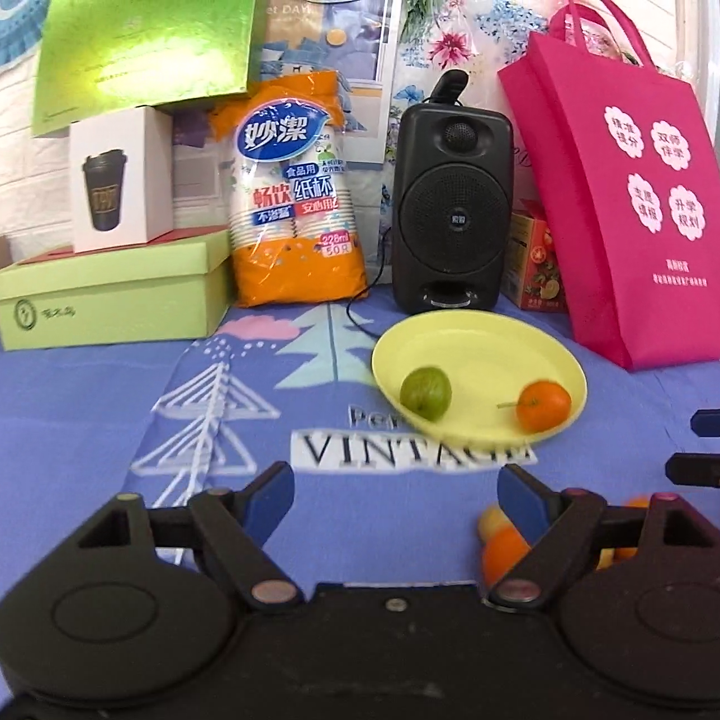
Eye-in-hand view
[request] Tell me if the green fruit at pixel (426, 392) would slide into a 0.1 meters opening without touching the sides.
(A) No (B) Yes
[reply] (B)
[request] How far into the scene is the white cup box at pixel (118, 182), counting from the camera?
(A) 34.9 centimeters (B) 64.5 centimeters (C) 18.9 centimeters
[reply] (A)
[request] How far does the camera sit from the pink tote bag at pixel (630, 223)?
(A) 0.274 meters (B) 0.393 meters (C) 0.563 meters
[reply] (B)
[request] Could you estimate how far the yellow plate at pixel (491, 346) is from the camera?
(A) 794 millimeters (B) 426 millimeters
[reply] (B)
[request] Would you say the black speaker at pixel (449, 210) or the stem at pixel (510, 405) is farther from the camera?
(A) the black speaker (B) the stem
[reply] (A)
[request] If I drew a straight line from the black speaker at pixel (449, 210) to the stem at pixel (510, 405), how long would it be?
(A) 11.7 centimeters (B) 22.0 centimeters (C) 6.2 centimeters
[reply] (B)
